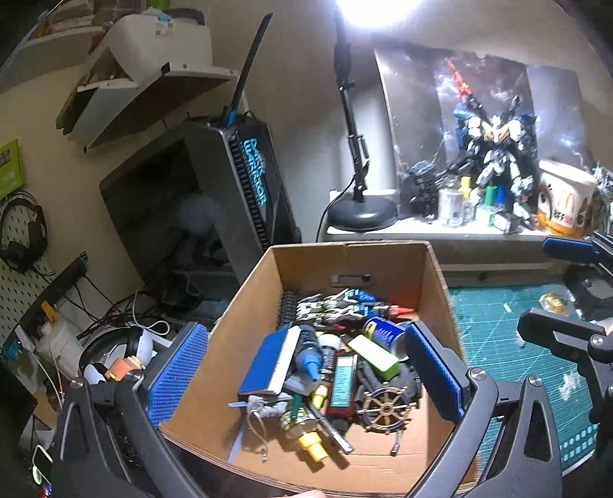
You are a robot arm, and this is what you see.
Q1. Quick one: depth of the point at (x=340, y=301)?
A1. Approx. 400 mm

Q2. Say which is nearer to the lens: the point at (x=444, y=356) or the point at (x=154, y=121).
A2. The point at (x=444, y=356)

Q3. distance from camera to the point at (x=319, y=198)?
A3. Approx. 610 mm

Q4. Find the distance between the point at (x=169, y=79) and the camera.
A4. Approx. 287 mm

